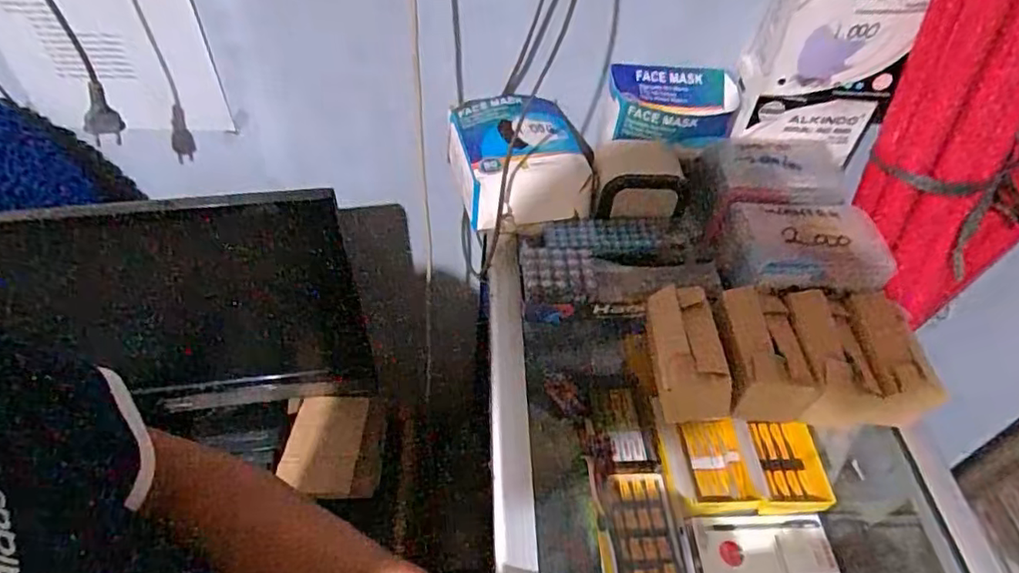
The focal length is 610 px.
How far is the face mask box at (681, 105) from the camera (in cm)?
64.1
